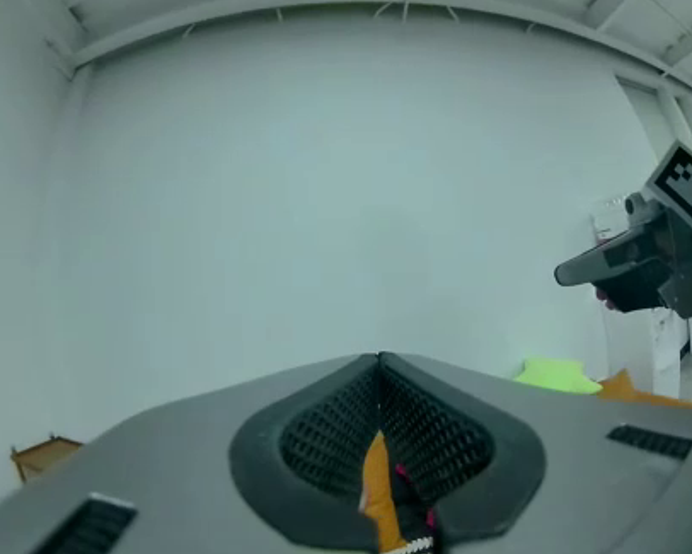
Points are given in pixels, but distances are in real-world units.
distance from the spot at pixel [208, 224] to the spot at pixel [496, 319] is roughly 131 cm
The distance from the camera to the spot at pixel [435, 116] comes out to 110 cm.
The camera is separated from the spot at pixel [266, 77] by 116 cm.
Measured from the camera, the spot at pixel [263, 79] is 116 cm away.
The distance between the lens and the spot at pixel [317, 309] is 101 cm.
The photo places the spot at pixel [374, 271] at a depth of 102 cm.
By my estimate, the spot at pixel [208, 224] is 106 cm from the camera.
